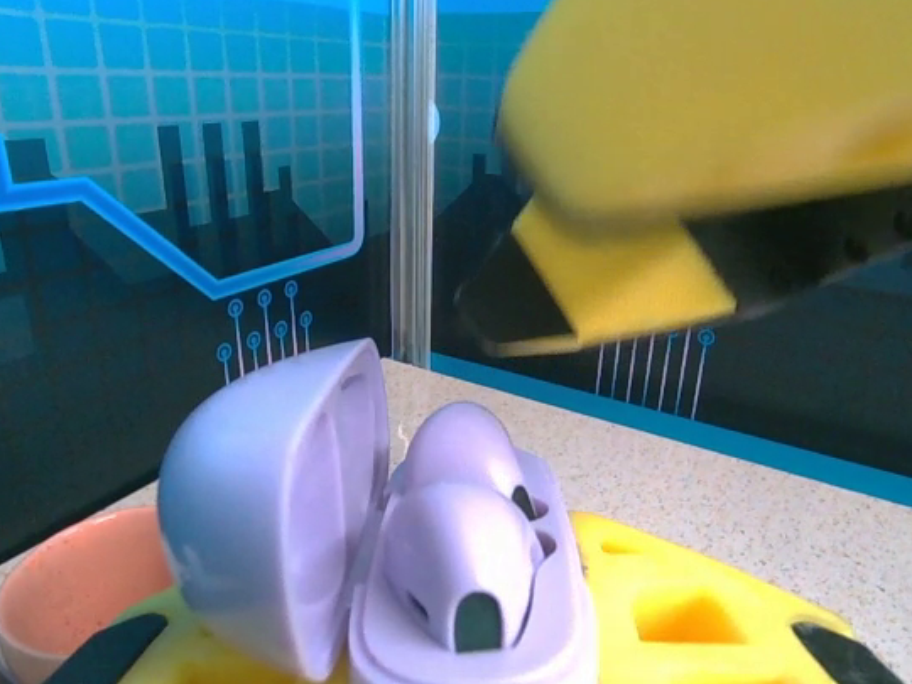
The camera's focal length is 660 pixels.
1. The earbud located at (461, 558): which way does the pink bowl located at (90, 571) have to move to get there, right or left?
right
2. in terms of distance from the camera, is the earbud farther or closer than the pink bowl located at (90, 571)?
closer
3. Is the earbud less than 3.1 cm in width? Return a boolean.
true
